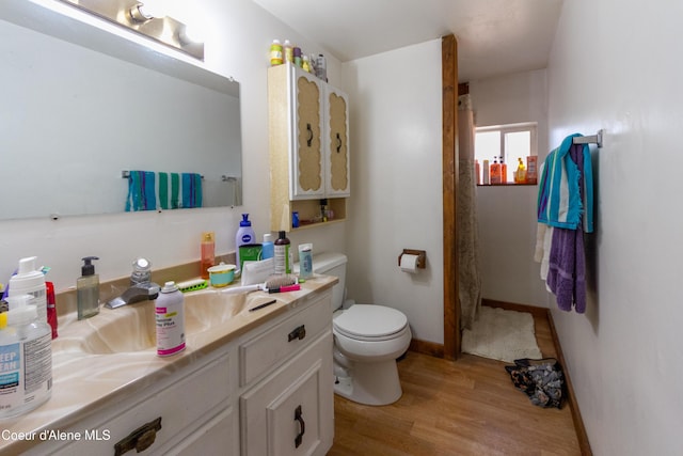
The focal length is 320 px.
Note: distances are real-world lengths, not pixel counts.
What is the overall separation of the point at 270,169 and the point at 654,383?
169cm

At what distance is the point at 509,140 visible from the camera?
3.12 metres

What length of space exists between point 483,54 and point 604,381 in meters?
2.34

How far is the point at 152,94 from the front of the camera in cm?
122

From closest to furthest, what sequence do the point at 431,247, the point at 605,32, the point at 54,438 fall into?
the point at 54,438 → the point at 605,32 → the point at 431,247

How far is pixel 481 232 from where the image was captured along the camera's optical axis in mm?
3156

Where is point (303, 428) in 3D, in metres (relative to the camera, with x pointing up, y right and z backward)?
(-0.73, -0.14, -1.15)

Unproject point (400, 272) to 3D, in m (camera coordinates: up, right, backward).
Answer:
(-0.34, 0.45, -2.39)

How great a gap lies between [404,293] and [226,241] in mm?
1402

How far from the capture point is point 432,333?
2.30 meters

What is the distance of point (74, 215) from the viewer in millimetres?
1012

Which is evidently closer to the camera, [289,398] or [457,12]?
[289,398]

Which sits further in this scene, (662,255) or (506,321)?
(506,321)

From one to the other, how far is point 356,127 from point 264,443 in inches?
83.2

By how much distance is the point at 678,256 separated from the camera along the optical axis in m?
0.63

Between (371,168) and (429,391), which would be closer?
(429,391)

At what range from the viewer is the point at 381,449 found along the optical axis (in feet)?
4.86

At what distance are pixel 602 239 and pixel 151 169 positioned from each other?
1.72 metres

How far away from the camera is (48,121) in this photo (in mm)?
947

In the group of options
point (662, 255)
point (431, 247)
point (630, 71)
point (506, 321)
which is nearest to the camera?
point (662, 255)

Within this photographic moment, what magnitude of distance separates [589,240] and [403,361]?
1408mm

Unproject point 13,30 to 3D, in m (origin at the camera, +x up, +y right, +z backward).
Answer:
(0.55, -0.92, -0.89)

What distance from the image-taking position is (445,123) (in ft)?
7.00
